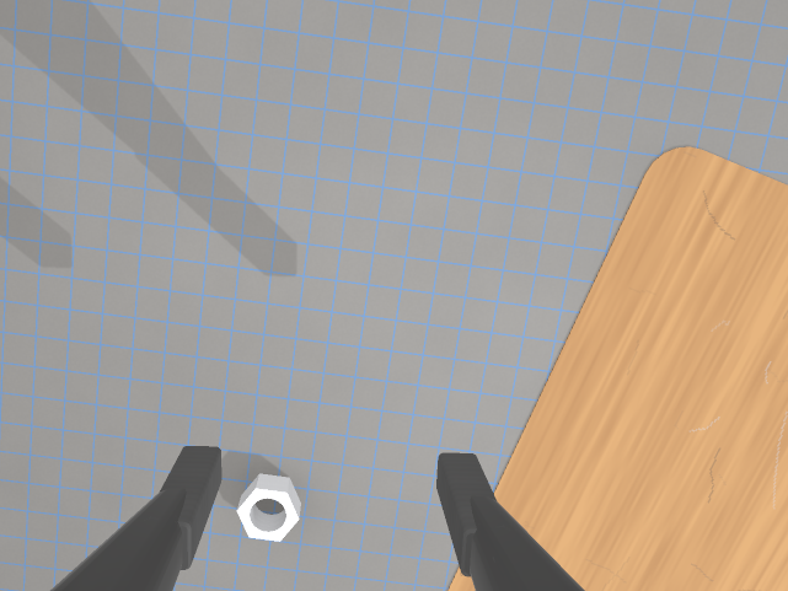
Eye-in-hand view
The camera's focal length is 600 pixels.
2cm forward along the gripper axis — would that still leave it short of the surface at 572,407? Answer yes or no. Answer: yes
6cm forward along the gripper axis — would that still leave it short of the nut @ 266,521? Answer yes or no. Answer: no
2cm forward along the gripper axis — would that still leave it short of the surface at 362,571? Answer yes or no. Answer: yes
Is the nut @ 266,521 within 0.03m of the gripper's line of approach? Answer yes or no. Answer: no
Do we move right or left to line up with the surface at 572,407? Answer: right
